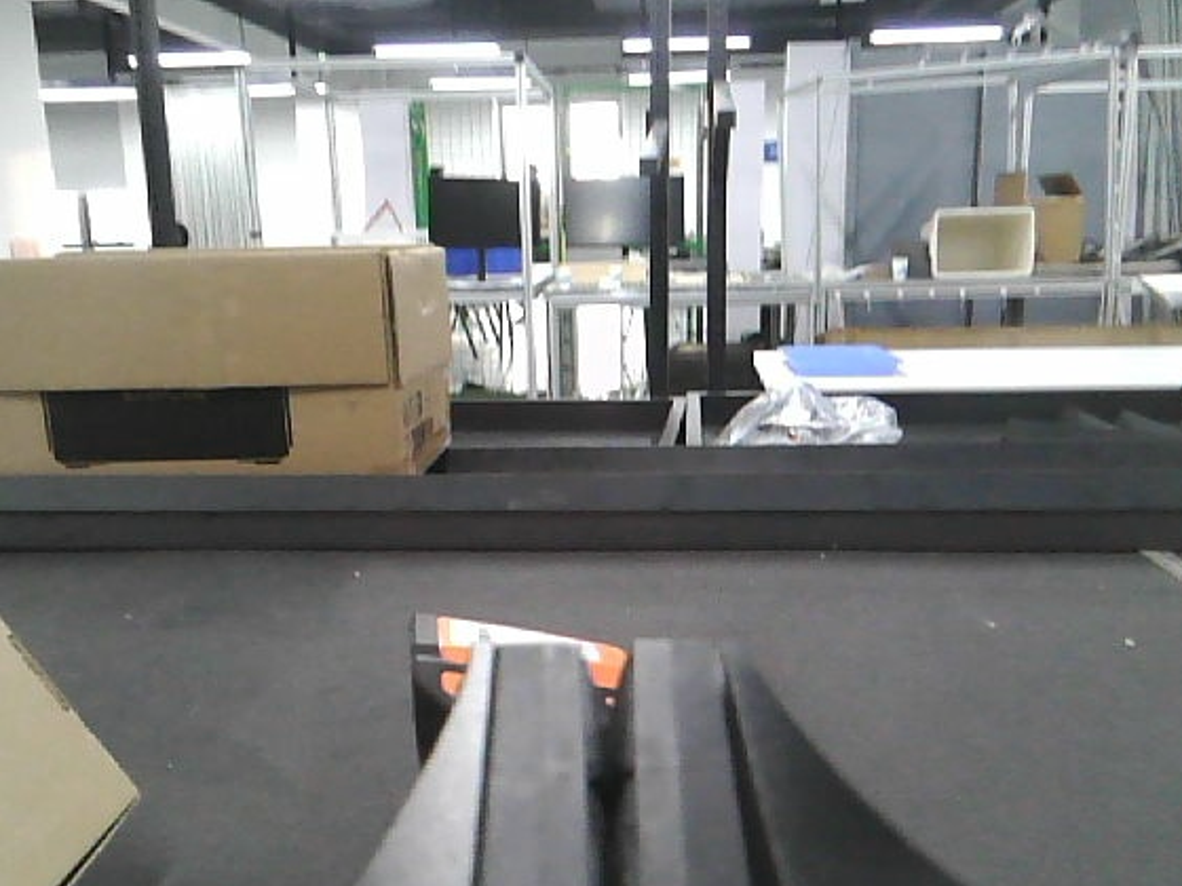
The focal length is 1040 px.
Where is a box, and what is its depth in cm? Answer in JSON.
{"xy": [163, 361], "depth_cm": 104.8}
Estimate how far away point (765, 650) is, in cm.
78.6
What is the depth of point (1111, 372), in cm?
227.2
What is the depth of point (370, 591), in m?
0.939
